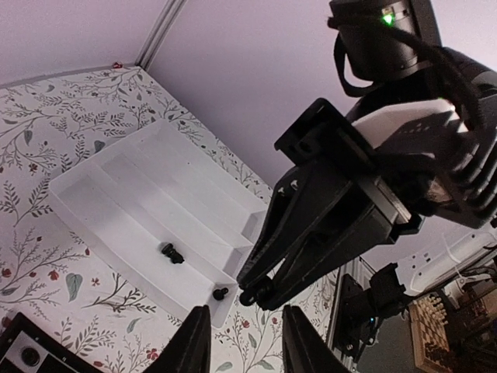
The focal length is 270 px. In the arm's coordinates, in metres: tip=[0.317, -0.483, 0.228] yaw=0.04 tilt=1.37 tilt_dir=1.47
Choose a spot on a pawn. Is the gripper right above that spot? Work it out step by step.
Pawn: pixel (248, 297)
Going straight down, the gripper lands at: (121, 366)
Offset right in the picture ≈ 0.017 m
Offset up in the picture ≈ 0.022 m
Picture right, in the arm's axes = (cos(yaw), sin(yaw)) = (cos(0.04), sin(0.04)) = (0.999, 0.040)
Picture up, in the arm's axes = (-sin(yaw), cos(yaw)) = (-0.040, 0.999)
Move = offset right × picture right + offset up × picture up = 0.017 × (0.999, 0.040) + 0.022 × (-0.040, 0.999) = (0.016, 0.023) m
Goal = tip + move = (0.317, -0.483) + (0.016, 0.023) = (0.333, -0.460) m
Length of the move = √(0.016² + 0.023²) = 0.028 m
Lined up (within 0.02 m)? 0.028 ≥ 0.02, so no
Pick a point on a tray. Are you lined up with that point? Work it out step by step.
Tray: pixel (132, 186)
Going straight down, the gripper lands at: (121, 366)
Offset right in the picture ≈ -0.056 m (measured parallel to the ground, though from here the point appears right of the landing spot)
Offset up in the picture ≈ 0.241 m
Picture right, in the arm's axes = (cos(yaw), sin(yaw)) = (cos(0.04), sin(0.04)) = (0.999, 0.040)
Picture up, in the arm's axes = (-sin(yaw), cos(yaw)) = (-0.040, 0.999)
Move = offset right × picture right + offset up × picture up = -0.056 × (0.999, 0.040) + 0.241 × (-0.040, 0.999) = (-0.066, 0.239) m
Goal = tip + move = (0.317, -0.483) + (-0.066, 0.239) = (0.251, -0.244) m
Length of the move = √((-0.066)² + 0.239²) = 0.248 m
Lined up (within 0.02 m)? 0.248 ≥ 0.02, so no
